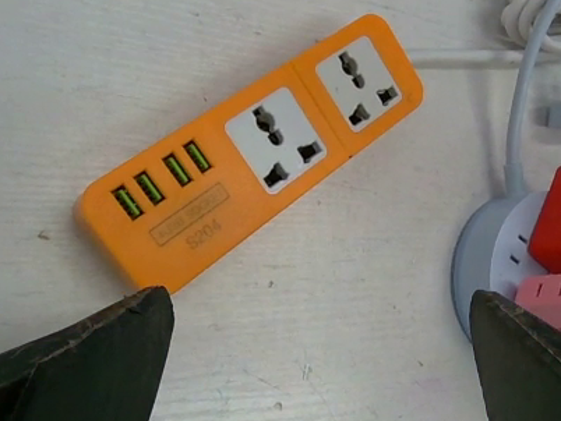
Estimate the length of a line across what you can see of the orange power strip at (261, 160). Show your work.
Real span: about 4.7 cm
Endpoints: (220, 105), (292, 201)
Span in the image = sqrt((292 - 220)^2 + (201 - 105)^2) = 120 px
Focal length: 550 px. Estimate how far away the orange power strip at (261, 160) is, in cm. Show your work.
Depth = focal length * real span / span in the image = 550 * 4.7 / 120 = 21.5 cm
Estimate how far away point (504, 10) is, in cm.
31.7
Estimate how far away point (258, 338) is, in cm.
24.7
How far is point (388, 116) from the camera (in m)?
0.250
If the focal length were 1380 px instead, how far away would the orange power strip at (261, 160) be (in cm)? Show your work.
Depth = focal length * real span / span in the image = 1380 * 4.7 / 120 = 54.0 cm
